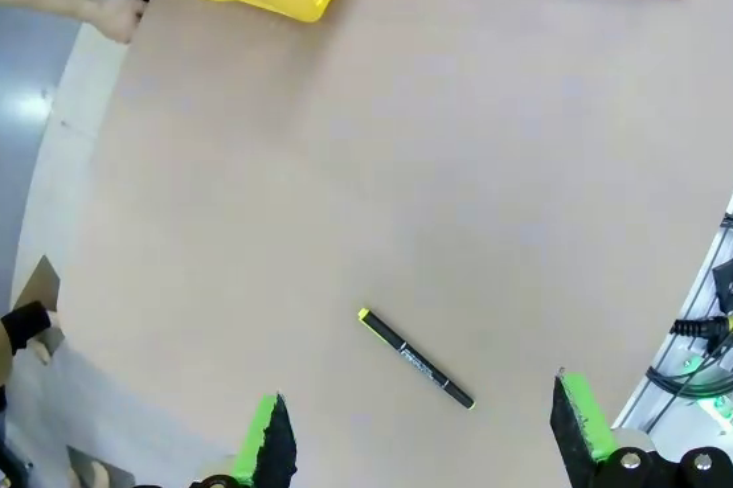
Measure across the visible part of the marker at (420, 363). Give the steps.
True span ≈ 13.5 cm
Edge pixels: (360, 311), (472, 408)
Span in the image = √((472 - 360)² + (408 - 311)²) = 148 px
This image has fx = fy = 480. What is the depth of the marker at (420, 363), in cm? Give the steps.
Distance from the camera = focal length · true span / span in the image = 480 · 13.5 / 148 = 43.8 cm
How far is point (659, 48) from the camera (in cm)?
35.1
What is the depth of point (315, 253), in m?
0.419
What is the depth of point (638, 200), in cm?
37.5
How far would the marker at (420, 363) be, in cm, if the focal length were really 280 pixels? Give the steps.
Distance from the camera = focal length · true span / span in the image = 280 · 13.5 / 148 = 25.5 cm
